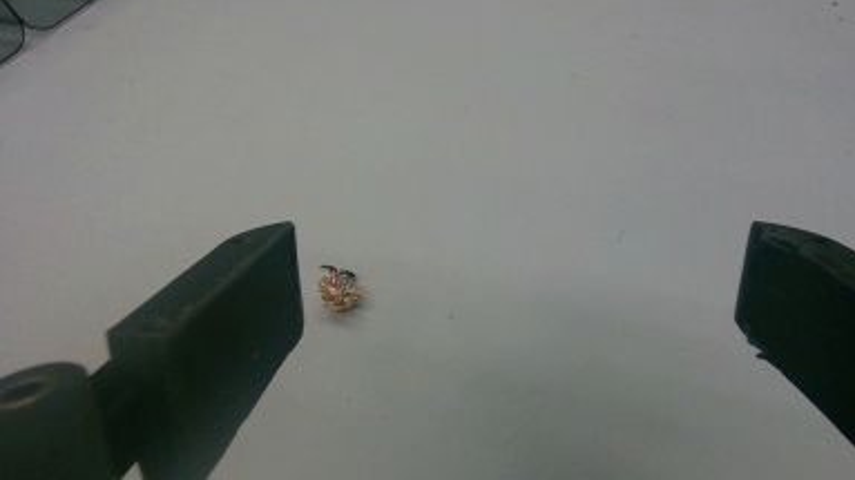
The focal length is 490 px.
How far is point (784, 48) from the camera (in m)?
0.265
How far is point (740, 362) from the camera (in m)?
0.158
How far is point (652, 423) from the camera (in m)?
0.147
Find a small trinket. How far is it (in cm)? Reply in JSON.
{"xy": [338, 286], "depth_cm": 16.9}
